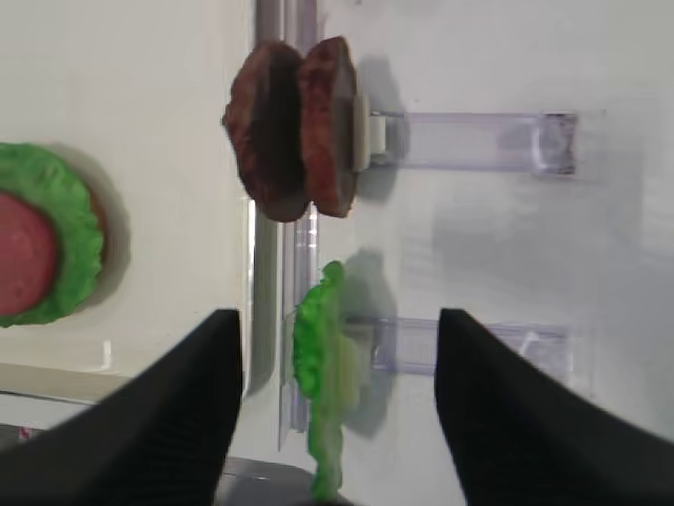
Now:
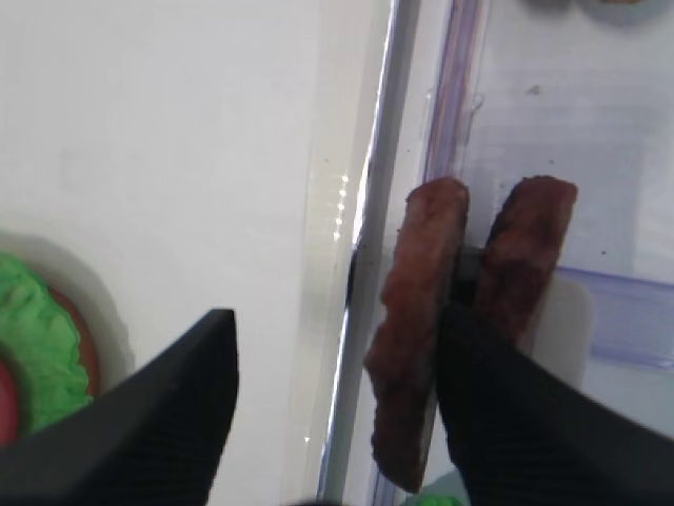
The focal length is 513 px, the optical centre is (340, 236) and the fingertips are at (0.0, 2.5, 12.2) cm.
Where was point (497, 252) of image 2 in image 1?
[305, 69]
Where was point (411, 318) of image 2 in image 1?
[241, 94]
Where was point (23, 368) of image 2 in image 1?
[56, 220]
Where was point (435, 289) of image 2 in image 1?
[255, 80]
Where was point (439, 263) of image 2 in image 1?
[256, 69]
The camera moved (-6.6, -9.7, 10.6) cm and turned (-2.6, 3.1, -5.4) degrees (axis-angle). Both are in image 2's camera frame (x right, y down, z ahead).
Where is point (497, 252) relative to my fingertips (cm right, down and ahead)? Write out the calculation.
Match in image 1: (305, 69)
Lens distortion: small
Corrected for the turn = (305, 69) rotated by (2.6, -3.1, 5.4) degrees = (294, 38)
Disparity in y = 38 - 252 = -214 px
Pixels from centre = 38 - 236 = -198 px
Depth = (focal length × move down - pixels from centre × move ahead) / disparity = (513 × (-9.7) - (-198) × 10.6) / (-214) = (-4976.1 - (-2098.8)) / (-214) = -2877.3 / (-214) = 13.4 cm
Right of the camera = (x - centre x) × depth / focal length = (497 - 340) × 13.4 / 513 = 4.1 cm
Down from the camera = (y - centre y) × depth / focal length = (252 - 236) × 13.4 / 513 = 0.4 cm
Offset = (right, down, depth) - fingertips = (4.1, 0.4, 13.4) - (0.0, 2.5, 12.2) = (4.1, -2.1, 1.2) cm
Would closing now pinch that exact spot? no
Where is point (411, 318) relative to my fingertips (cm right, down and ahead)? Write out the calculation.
Match in image 1: (241, 94)
Lens distortion: small
Corrected for the turn = (241, 94) rotated by (2.6, -3.1, 5.4) degrees = (226, 57)
Disparity in y = 57 - 318 = -261 px
Pixels from centre = 57 - 236 = -179 px
Depth = (focal length × move down - pixels from centre × move ahead) / disparity = (513 × (-9.7) - (-179) × 10.6) / (-261) = (-4976.1 - (-1897.4)) / (-261) = -3078.7 / (-261) = 11.8 cm
Right of the camera = (x - centre x) × depth / focal length = (411 - 340) × 11.8 / 513 = 1.6 cm
Down from the camera = (y - centre y) × depth / focal length = (318 - 236) × 11.8 / 513 = 1.9 cm
Offset = (right, down, depth) - fingertips = (1.6, 1.9, 11.8) - (0.0, 2.5, 12.2) = (1.6, -0.6, -0.4) cm
Would closing now pinch that exact spot? yes
